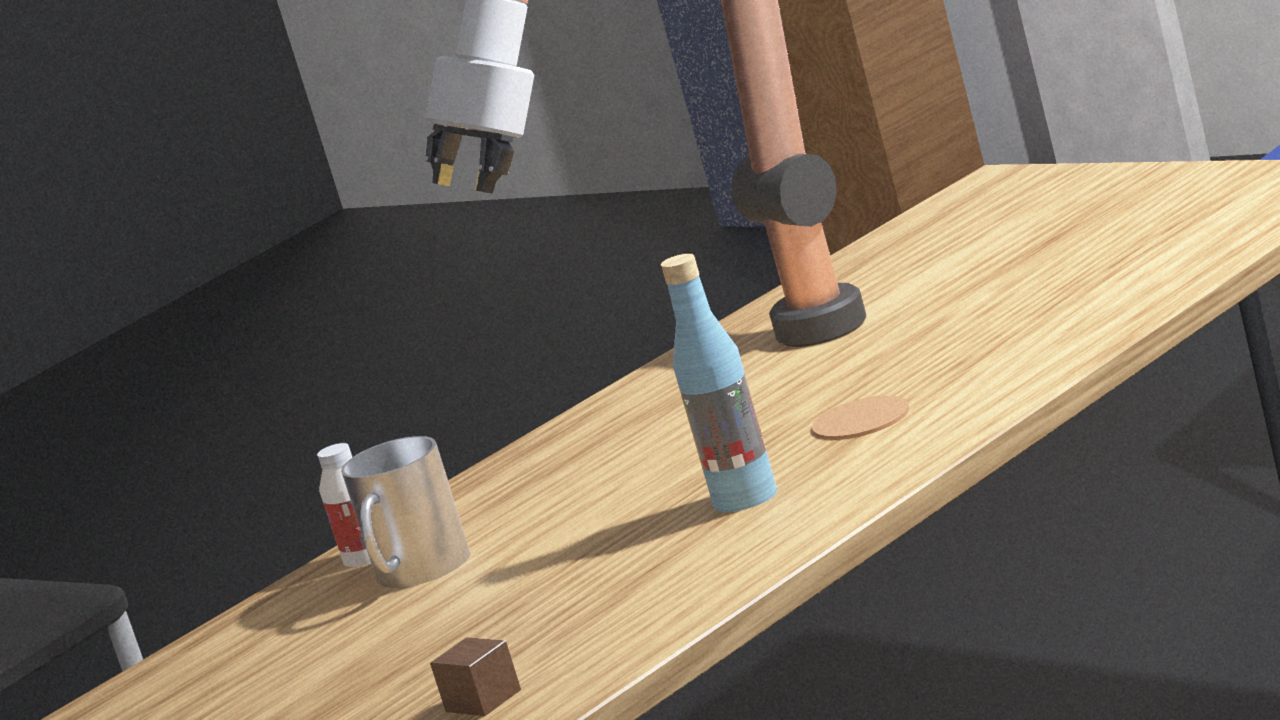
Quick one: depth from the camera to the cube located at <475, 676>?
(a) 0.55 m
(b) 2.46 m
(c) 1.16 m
b
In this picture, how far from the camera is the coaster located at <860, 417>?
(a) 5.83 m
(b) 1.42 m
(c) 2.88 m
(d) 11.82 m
c
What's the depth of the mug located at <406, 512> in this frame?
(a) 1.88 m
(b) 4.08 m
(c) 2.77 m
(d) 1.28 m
c
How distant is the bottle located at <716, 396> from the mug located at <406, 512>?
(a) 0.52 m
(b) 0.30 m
b
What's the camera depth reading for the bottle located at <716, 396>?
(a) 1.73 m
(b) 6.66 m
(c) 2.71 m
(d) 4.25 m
c
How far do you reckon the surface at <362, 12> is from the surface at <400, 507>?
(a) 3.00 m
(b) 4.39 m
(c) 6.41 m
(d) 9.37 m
b
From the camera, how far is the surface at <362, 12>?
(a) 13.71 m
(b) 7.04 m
b
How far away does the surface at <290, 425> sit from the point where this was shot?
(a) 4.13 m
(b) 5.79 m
b
